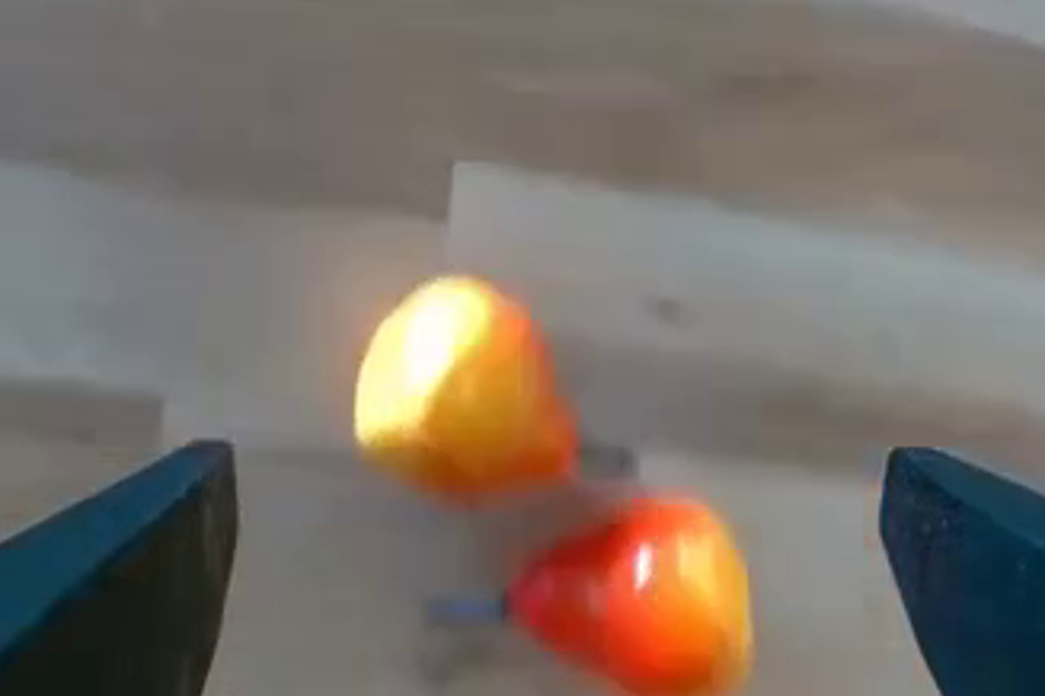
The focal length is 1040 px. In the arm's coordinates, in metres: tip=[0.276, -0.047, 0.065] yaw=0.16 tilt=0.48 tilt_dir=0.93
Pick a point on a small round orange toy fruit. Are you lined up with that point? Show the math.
Small round orange toy fruit: pixel (634, 595)
Spot straight below the gripper: (454, 453)
Error right in the image: about 0.028 m
Error up in the image: about -0.023 m
Image right, in the arm's axes = (cos(yaw), sin(yaw)) = (cos(0.16), sin(0.16)) = (0.987, 0.159)
Image up, in the arm's axes = (-sin(yaw), cos(yaw)) = (-0.159, 0.987)
Move = error right * image right + error up * image up = 0.028 * (0.987, 0.159) + (-0.023) * (-0.159, 0.987) = (0.031, -0.018) m
New position = tip + move = (0.276, -0.047) + (0.031, -0.018) = (0.307, -0.065) m
Distance to move = sqrt(0.031^2 + (-0.018)^2) = 0.036 m
Lined up (within 0.02 m)? 0.036 >= 0.02, so no
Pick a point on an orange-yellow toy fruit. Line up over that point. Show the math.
Orange-yellow toy fruit: pixel (464, 419)
Spot straight below the gripper: (454, 453)
Error right in the image: about 0.001 m
Error up in the image: about 0.004 m
Image right, in the arm's axes = (cos(yaw), sin(yaw)) = (cos(0.16), sin(0.16)) = (0.987, 0.159)
Image up, in the arm's axes = (-sin(yaw), cos(yaw)) = (-0.159, 0.987)
Move = error right * image right + error up * image up = 0.001 * (0.987, 0.159) + 0.004 * (-0.159, 0.987) = (0.000, 0.004) m
New position = tip + move = (0.276, -0.047) + (0.000, 0.004) = (0.276, -0.043) m
Distance to move = sqrt(0.000^2 + 0.004^2) = 0.004 m
Lined up to begin with (within 0.02 m)? 0.004 < 0.02, so yes
